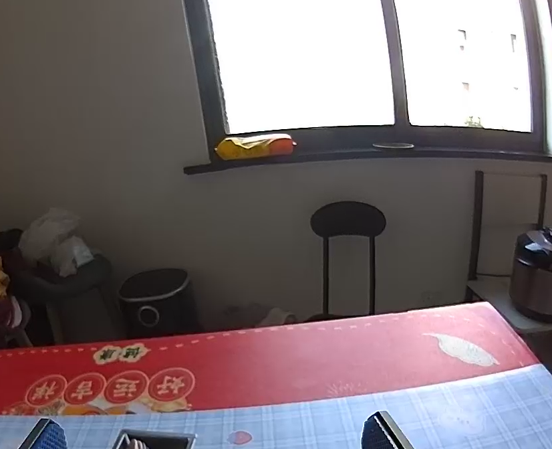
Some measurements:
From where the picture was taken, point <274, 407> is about 51 centimetres away.
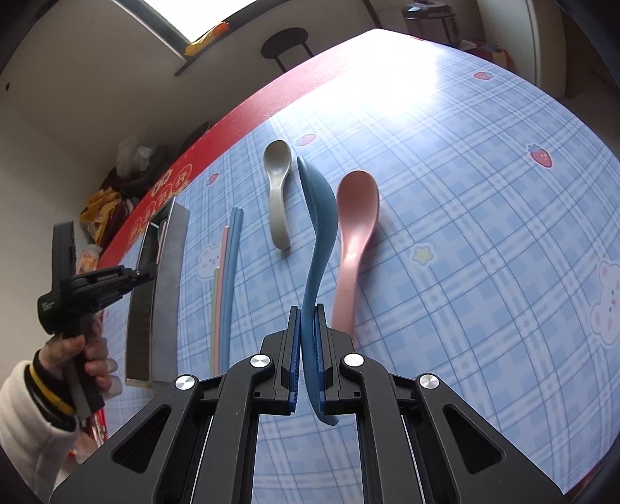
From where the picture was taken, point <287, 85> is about 40 centimetres away.
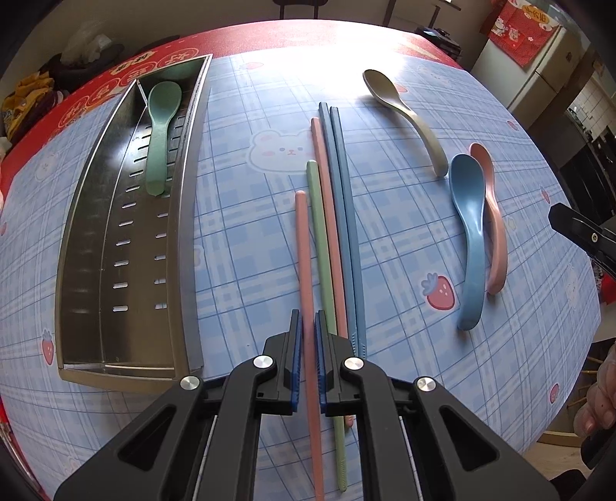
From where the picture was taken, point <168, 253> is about 10 centimetres away.
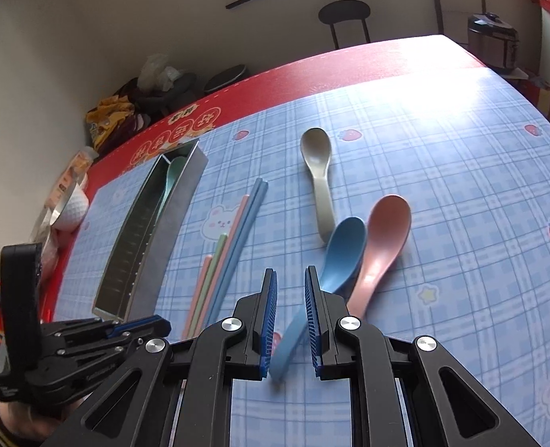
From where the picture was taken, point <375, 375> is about 5 centimetres away.
